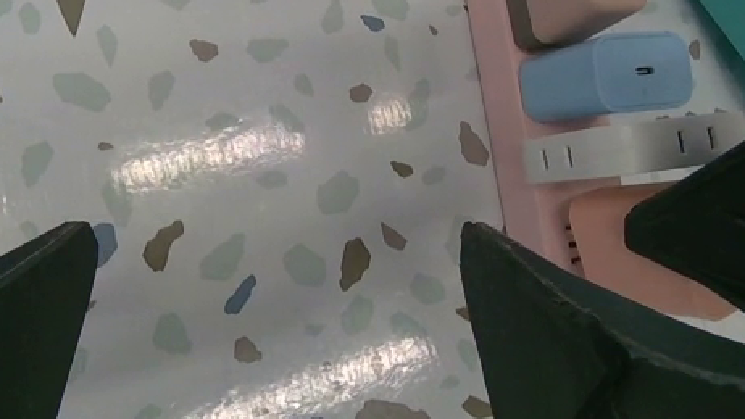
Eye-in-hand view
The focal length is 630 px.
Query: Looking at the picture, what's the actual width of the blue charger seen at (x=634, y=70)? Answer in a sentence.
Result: The width of the blue charger seen at (x=634, y=70) is 2.6 cm.
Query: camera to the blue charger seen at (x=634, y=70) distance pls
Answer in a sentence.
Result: The distance between the lens and the blue charger seen at (x=634, y=70) is 21.5 cm.
